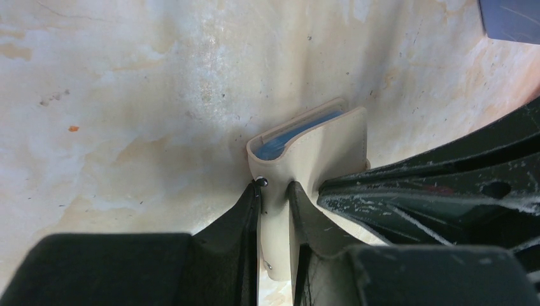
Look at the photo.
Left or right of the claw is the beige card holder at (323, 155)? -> right
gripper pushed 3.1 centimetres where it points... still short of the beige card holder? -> nope
